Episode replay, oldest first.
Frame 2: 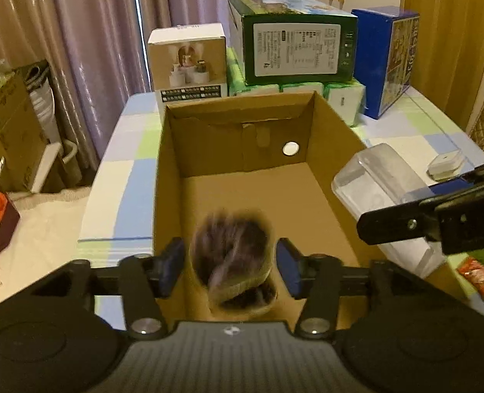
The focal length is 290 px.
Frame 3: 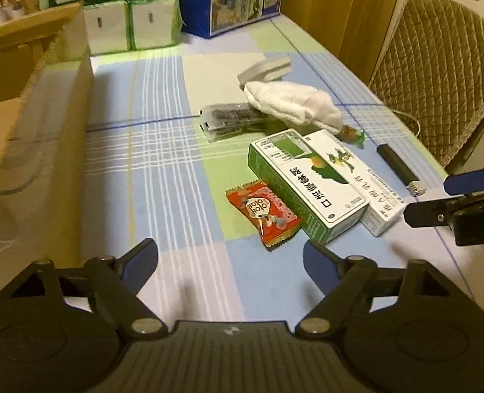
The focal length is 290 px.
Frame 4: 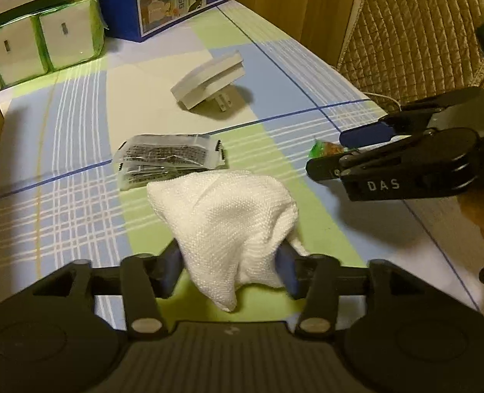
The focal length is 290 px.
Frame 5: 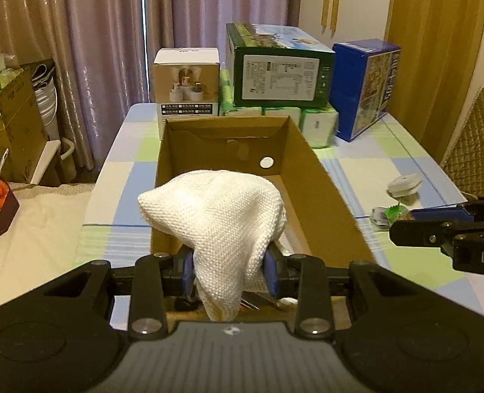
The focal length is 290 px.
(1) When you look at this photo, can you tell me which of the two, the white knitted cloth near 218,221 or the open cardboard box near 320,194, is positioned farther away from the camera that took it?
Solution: The open cardboard box.
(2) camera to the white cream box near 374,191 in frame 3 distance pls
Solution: 25.4 cm.
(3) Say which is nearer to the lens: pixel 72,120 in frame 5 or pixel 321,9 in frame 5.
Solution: Pixel 321,9 in frame 5.
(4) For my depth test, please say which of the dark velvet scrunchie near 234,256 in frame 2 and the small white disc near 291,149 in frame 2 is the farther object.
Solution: The small white disc.
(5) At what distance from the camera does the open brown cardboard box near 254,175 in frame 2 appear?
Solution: 44.8 cm.
